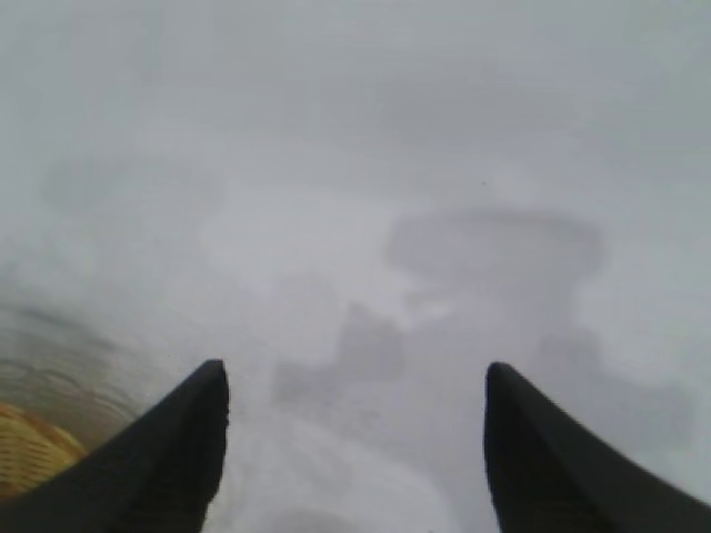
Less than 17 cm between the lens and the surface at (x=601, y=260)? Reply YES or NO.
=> NO
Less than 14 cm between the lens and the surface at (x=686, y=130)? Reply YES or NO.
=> NO
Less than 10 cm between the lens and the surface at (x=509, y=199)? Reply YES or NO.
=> NO
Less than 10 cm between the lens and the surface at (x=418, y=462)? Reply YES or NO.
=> NO
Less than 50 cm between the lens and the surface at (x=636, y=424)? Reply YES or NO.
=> YES
